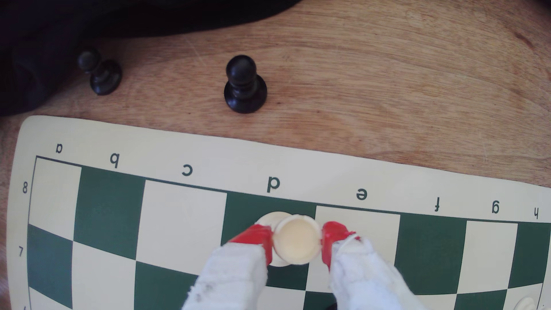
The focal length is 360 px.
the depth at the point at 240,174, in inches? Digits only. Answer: 5.9
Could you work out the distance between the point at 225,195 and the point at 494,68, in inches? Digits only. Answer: 6.6
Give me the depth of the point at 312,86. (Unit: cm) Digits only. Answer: 15.9
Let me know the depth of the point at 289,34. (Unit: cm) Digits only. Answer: 16.4
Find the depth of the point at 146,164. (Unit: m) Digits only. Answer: 0.148
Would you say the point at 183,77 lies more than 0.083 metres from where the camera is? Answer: Yes
